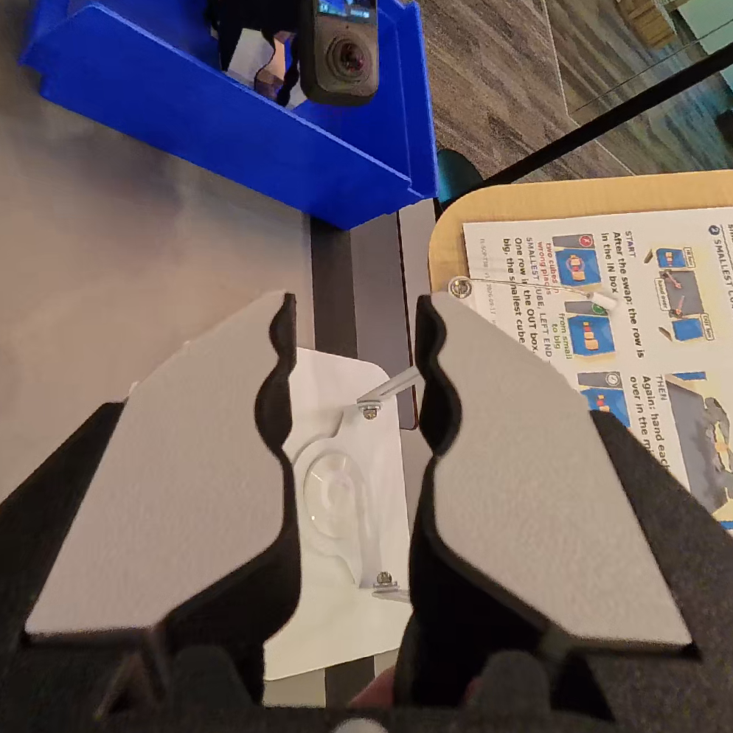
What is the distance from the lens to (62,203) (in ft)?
1.193

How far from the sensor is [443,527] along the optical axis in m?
0.074

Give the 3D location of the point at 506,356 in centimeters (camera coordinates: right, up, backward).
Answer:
(2.5, 0.2, -10.5)

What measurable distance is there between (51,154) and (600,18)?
491.1 centimetres

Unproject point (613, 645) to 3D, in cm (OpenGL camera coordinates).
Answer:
(2.6, -2.9, -6.3)

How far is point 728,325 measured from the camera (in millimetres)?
336

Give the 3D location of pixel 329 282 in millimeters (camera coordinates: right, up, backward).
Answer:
(-33, 75, -517)

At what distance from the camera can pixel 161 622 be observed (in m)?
0.063

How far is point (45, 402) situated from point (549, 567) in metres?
0.328

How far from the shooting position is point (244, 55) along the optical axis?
404 millimetres

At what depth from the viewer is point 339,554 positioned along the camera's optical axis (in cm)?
43.8

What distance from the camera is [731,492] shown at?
1.022ft

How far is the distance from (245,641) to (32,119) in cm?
39.5

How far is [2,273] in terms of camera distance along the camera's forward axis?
1.082 ft

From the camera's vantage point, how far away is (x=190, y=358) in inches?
4.01
